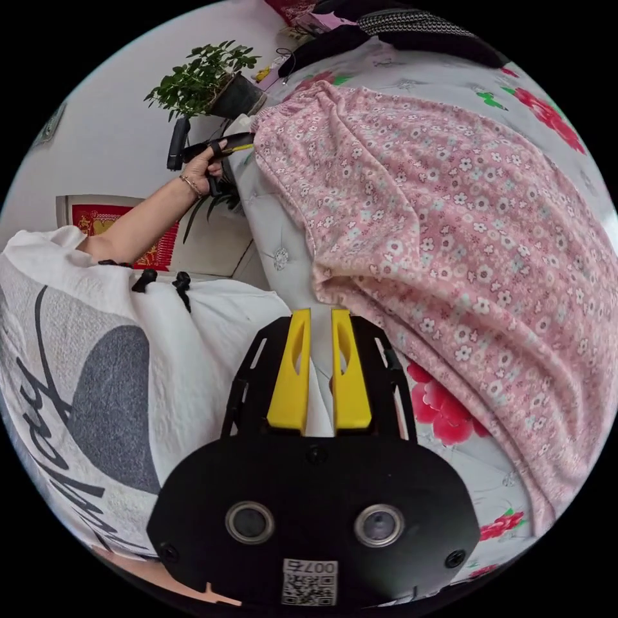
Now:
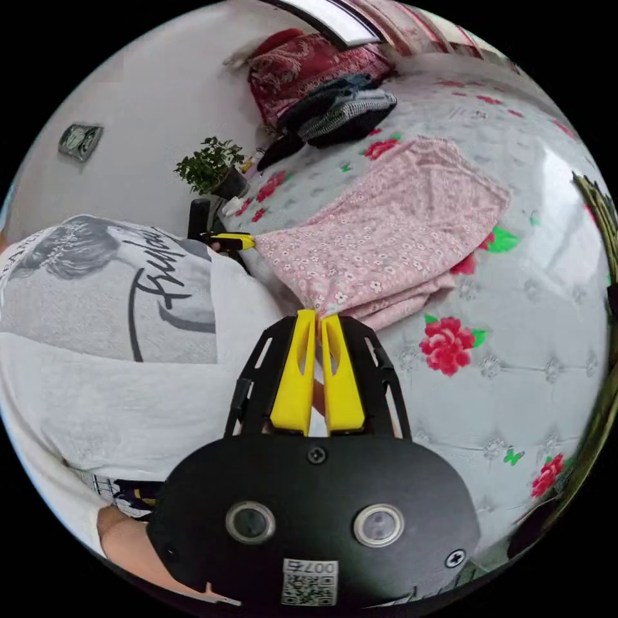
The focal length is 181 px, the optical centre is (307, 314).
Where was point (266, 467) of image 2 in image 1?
on the gripper
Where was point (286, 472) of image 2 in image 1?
on the gripper
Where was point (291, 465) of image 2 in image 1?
on the gripper
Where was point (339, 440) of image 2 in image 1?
on the gripper
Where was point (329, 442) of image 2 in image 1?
on the gripper
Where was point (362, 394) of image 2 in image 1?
on the gripper
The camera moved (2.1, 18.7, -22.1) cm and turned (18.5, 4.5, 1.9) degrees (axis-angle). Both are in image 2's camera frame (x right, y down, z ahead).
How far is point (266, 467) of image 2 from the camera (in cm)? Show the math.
Match in image 1: it moves with the camera, so can't triangulate
Depth by eye ≈ 4.0 cm
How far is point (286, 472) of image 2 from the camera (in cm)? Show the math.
Match in image 1: it moves with the camera, so can't triangulate
Depth by eye ≈ 3.9 cm
